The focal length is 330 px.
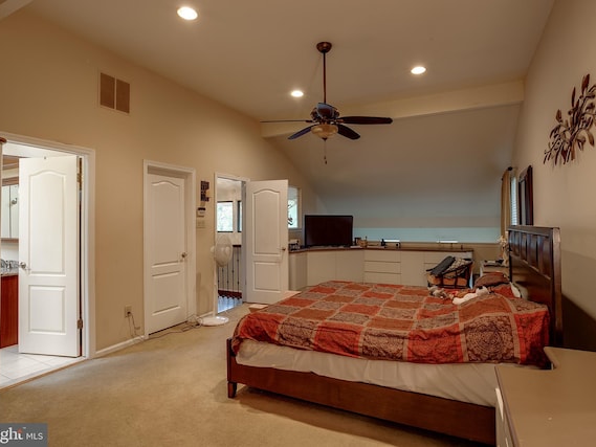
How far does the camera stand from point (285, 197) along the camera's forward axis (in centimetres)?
526

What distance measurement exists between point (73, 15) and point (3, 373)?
320 cm

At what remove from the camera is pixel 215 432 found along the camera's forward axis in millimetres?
2129

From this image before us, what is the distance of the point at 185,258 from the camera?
14.5 ft

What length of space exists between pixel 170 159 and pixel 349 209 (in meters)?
4.40

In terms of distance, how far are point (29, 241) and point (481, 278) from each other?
455 centimetres

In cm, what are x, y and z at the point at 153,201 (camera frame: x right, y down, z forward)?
(-174, -27, 403)

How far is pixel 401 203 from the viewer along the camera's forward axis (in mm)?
6851

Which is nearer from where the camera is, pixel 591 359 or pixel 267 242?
pixel 591 359

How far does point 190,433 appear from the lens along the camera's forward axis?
83.7 inches

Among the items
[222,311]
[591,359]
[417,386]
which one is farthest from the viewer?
[222,311]

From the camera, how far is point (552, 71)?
2688mm

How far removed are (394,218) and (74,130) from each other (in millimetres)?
5912

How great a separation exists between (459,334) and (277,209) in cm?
374

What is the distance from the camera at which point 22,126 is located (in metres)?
2.81

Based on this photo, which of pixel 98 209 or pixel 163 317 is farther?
pixel 163 317

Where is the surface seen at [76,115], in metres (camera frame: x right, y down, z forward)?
(-2.09, -1.02, 3.19)

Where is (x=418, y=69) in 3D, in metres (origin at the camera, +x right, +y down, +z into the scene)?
(1.40, -1.78, 3.75)

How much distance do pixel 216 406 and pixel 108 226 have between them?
2139mm

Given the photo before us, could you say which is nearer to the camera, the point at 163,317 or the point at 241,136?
the point at 163,317

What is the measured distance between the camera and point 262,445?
199 centimetres

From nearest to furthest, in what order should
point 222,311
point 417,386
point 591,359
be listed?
1. point 591,359
2. point 417,386
3. point 222,311

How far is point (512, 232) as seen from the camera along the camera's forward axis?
303 cm
